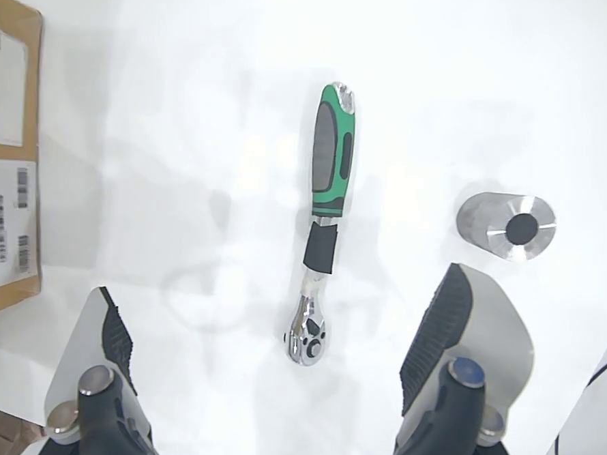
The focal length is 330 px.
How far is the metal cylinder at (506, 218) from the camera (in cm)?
20.1
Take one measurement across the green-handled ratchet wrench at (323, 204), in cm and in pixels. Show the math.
Actual span: about 20.7 cm
Endpoints: (301, 364), (341, 83)
Apparent span = sqrt((341 - 301)^2 + (364 - 83)^2) = 284 px
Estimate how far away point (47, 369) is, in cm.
32.4
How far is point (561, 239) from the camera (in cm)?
23.5
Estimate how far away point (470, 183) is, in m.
0.234
